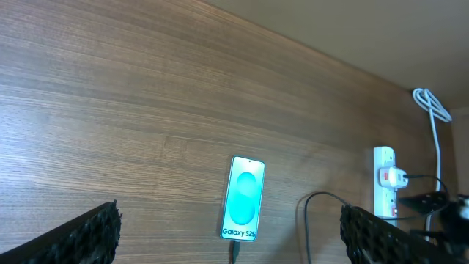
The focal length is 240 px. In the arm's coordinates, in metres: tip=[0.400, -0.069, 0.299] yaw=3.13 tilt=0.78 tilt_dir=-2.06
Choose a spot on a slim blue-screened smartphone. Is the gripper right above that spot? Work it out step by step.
Slim blue-screened smartphone: pixel (242, 213)
Going straight down, the gripper lands at: (150, 192)
Offset right in the image ≈ 0.159 m
Offset up in the image ≈ -0.038 m
Image right, in the arm's axes = (cos(yaw), sin(yaw)) = (cos(3.13), sin(3.13)) = (-1.000, 0.012)
Image up, in the arm's axes = (-sin(yaw), cos(yaw)) = (-0.012, -1.000)
Move = offset right * image right + offset up * image up = 0.159 * (-1.000, 0.012) + (-0.038) * (-0.012, -1.000) = (-0.159, 0.040) m
Goal = tip + move = (0.400, -0.069) + (-0.159, 0.040) = (0.241, -0.029) m
Length of the move = sqrt((-0.159)^2 + 0.040^2) = 0.164 m
Lined up (within 0.02 m)? 0.164 >= 0.02, so no
